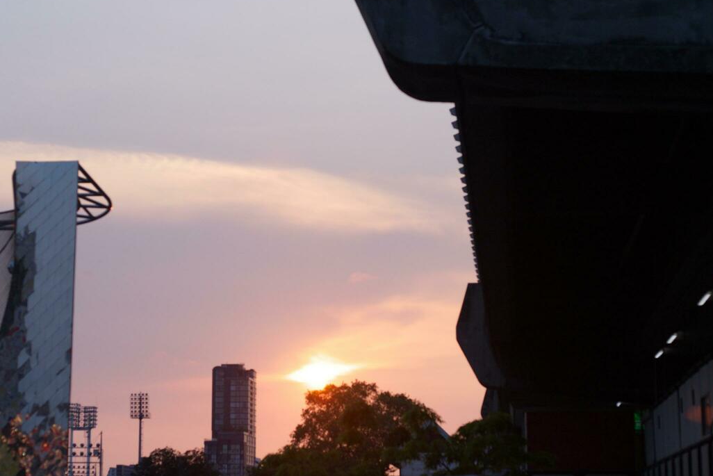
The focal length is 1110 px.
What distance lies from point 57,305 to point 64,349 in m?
1.71

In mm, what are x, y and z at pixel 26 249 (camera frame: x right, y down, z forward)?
(-12559, 416, 41820)

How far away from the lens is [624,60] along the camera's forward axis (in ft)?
44.9

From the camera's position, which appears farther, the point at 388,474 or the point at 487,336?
the point at 388,474

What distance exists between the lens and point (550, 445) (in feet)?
150

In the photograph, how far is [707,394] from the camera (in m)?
31.3

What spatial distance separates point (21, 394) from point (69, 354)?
231 cm

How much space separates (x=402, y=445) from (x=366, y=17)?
82.9 ft

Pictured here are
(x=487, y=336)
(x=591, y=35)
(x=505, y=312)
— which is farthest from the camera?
(x=487, y=336)

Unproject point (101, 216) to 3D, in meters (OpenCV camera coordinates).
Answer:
(-10.56, -0.90, 45.73)

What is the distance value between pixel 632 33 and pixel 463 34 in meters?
2.03

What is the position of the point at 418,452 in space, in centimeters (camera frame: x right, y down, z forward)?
(198, 693, 3581)

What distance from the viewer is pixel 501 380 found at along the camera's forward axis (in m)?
43.4

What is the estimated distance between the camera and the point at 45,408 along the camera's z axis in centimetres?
4036

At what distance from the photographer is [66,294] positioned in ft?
138

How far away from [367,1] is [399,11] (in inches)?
17.2

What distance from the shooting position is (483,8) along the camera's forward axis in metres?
14.0

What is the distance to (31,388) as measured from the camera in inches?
1596

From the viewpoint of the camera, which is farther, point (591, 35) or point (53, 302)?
point (53, 302)

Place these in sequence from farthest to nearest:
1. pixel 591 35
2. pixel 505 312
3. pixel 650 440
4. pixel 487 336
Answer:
1. pixel 650 440
2. pixel 487 336
3. pixel 505 312
4. pixel 591 35

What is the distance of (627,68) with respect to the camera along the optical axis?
13669 millimetres

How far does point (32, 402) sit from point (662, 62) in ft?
105

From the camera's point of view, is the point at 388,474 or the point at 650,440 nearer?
the point at 650,440
